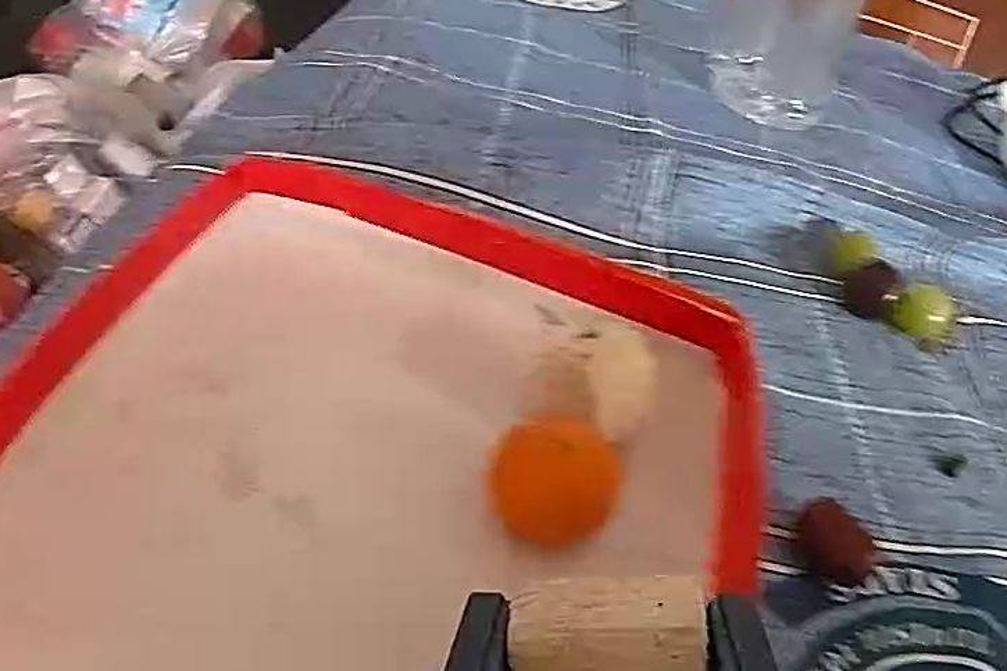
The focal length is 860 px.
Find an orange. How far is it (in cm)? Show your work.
Position in the image: (553, 473)
Edges: (489, 484), (620, 484)
Size in the image = 620 - 489 = 131 px
Real size ≈ 3.5 cm
Depth = focal length * real size / size in the image = 860 * 3.5 / 131 = 23.0 cm
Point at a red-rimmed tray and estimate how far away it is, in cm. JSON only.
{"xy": [214, 524], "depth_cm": 20.8}
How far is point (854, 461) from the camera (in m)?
0.305
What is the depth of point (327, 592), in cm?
20.6
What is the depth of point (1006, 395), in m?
0.363
